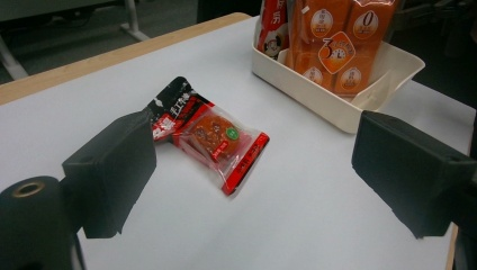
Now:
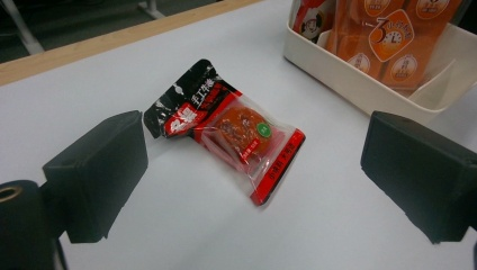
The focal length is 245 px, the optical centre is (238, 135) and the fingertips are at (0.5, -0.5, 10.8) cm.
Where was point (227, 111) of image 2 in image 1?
[201, 119]
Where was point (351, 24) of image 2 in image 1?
[303, 43]
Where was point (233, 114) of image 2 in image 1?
[206, 121]
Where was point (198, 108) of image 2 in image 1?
[176, 118]
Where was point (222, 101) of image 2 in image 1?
[196, 111]
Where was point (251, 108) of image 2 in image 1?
[222, 116]
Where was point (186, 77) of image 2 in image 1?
[165, 92]
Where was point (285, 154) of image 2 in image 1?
[251, 153]
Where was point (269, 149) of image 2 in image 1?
[237, 149]
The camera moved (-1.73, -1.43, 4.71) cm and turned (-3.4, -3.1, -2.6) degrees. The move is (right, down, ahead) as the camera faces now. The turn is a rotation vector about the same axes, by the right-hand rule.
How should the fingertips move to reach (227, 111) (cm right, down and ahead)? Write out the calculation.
Match in image 1: (201, 119)
Lens distortion: small
Without the rotation = (201, 119) rotated by (3.4, 3.1, 2.6) degrees = (215, 103)
Parallax in x = 215 − 227 = -12 px
Pixels from centre = 215 − 238 = -23 px
Depth = (focal length × move right − pixels from centre × move ahead) ÷ parallax = (245 × (-1.73) − (-23) × 4.71) ÷ (-12) = (-423.85 − (-108.33)) ÷ (-12) = -315.52 ÷ (-12) = 26.3 cm
Right of the camera = (x − centre x) × depth ÷ focal length = (227 − 238) × 26.3 ÷ 245 = -1.2 cm
Down from the camera = (y − centre y) × depth ÷ focal length = (111 − 135) × 26.3 ÷ 245 = -2.6 cm
Offset = (right, down, depth) − fingertips = (-1.2, -2.6, 26.3) − (0.5, -0.5, 10.8) = (-1.7, -2.1, 15.5) cm
Between the fingers? no
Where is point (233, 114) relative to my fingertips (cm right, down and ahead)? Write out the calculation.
Match in image 1: (206, 121)
Lens distortion: small
Without the rotation = (206, 121) rotated by (3.4, 3.1, 2.6) degrees = (220, 105)
Parallax in x = 220 − 233 = -13 px
Pixels from centre = 220 − 238 = -18 px
Depth = (focal length × move right − pixels from centre × move ahead) ÷ parallax = (245 × (-1.73) − (-18) × 4.71) ÷ (-13) = (-423.85 − (-84.78)) ÷ (-13) = -339.07 ÷ (-13) = 26.1 cm
Right of the camera = (x − centre x) × depth ÷ focal length = (233 − 238) × 26.1 ÷ 245 = -0.5 cm
Down from the camera = (y − centre y) × depth ÷ focal length = (114 − 135) × 26.1 ÷ 245 = -2.2 cm
Offset = (right, down, depth) − fingertips = (-0.5, -2.2, 26.1) − (0.5, -0.5, 10.8) = (-1.0, -1.7, 15.3) cm
Between the fingers? no
